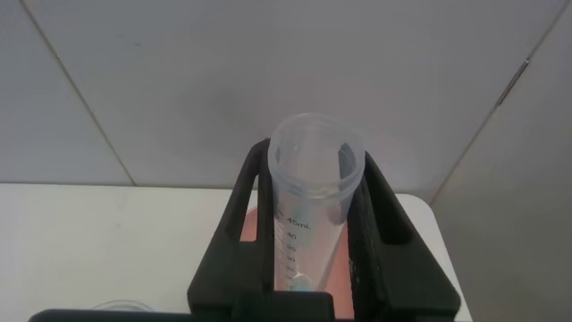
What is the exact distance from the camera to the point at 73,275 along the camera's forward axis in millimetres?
304

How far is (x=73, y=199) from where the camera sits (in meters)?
0.369

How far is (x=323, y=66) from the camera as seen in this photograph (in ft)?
0.815

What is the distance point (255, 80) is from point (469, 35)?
0.580ft

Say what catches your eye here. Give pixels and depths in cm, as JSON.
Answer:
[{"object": "tube", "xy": [308, 206], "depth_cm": 9.8}]

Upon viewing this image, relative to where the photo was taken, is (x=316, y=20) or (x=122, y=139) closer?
(x=316, y=20)

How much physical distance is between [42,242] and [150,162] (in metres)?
0.149

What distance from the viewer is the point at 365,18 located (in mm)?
218

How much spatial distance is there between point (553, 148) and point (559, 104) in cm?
3.8

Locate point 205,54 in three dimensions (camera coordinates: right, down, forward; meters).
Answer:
(-0.066, -0.092, 0.243)

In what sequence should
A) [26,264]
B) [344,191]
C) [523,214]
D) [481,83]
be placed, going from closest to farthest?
[344,191]
[481,83]
[523,214]
[26,264]

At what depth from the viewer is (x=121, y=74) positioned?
26.1cm

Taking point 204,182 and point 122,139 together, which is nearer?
point 122,139

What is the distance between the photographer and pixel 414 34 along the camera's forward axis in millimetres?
226

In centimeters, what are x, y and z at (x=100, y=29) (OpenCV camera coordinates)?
(-14.7, -10.8, 23.0)

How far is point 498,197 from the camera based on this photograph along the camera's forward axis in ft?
1.004

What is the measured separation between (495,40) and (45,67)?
0.383 meters

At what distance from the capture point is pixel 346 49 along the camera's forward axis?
237 millimetres
